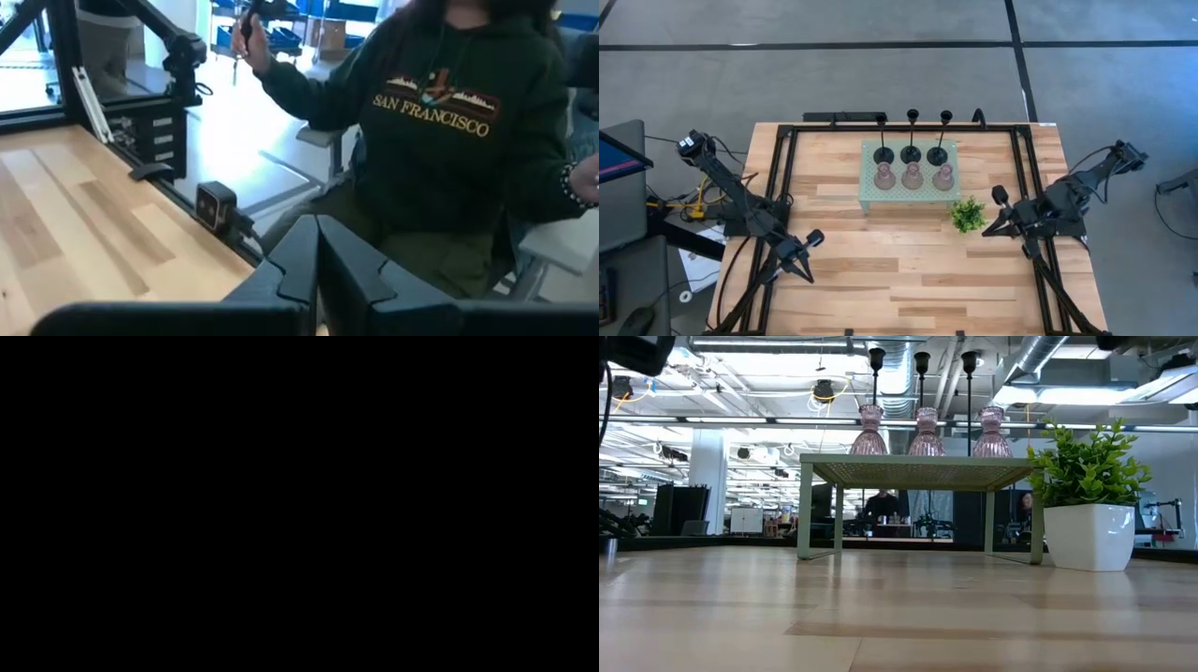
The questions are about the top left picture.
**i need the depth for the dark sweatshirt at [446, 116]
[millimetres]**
688mm.

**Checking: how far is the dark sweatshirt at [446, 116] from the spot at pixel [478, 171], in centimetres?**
12.3cm.

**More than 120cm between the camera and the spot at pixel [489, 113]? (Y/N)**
N.

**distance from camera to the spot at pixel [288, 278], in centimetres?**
6.6cm.

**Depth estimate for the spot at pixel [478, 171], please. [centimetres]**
69.0cm.

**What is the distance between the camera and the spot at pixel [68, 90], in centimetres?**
64.3cm.

